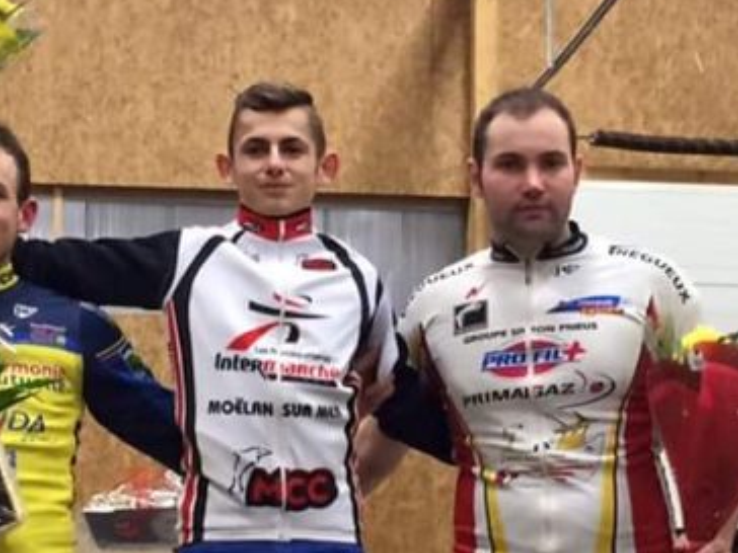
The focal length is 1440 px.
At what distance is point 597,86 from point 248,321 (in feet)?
10.6

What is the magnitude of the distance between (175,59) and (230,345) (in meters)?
2.97

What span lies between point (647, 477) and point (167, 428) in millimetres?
755

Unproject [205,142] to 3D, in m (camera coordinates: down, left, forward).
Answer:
(-0.47, 0.58, 5.08)

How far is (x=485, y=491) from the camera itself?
2.21 m

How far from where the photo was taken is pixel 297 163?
2432mm

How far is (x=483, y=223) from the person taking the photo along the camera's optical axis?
5193 millimetres

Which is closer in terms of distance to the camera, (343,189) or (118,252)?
(118,252)

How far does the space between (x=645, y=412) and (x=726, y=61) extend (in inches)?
135

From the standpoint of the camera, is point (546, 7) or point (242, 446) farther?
point (546, 7)

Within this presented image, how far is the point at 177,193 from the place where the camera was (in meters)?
5.10

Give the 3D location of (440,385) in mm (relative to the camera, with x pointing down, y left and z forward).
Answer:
(177, -116, 2342)

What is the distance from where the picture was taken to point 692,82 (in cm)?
536

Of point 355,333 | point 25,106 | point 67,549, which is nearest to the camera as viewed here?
point 67,549

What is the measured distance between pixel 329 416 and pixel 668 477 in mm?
534

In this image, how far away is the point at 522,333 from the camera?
2254 millimetres

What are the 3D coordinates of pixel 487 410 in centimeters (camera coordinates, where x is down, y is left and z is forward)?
(21, -18, 224)

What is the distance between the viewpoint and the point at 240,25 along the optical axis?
17.0 ft

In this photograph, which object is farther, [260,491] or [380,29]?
[380,29]

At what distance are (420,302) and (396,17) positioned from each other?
9.90 ft

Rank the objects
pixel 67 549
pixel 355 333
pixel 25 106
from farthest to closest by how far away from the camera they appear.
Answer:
pixel 25 106 > pixel 355 333 > pixel 67 549

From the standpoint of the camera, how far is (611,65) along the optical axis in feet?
17.5

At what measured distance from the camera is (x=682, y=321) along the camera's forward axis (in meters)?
2.25
